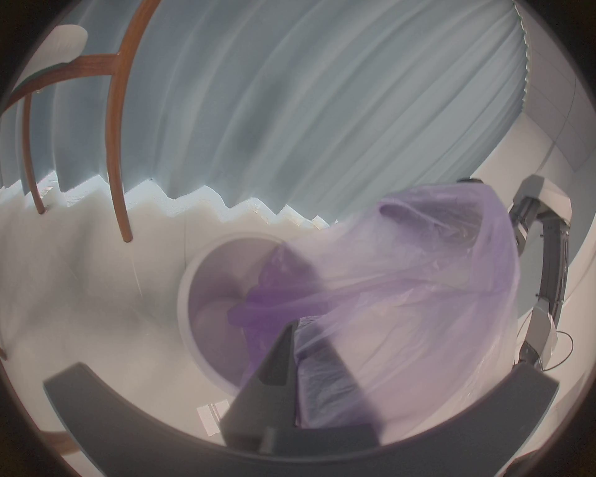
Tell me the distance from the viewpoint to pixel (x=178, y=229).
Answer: about 40.7 cm
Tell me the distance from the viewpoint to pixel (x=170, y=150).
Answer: about 31.8 cm
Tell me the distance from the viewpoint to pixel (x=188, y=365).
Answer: about 23.2 cm
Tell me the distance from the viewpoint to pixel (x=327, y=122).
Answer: about 46.6 cm
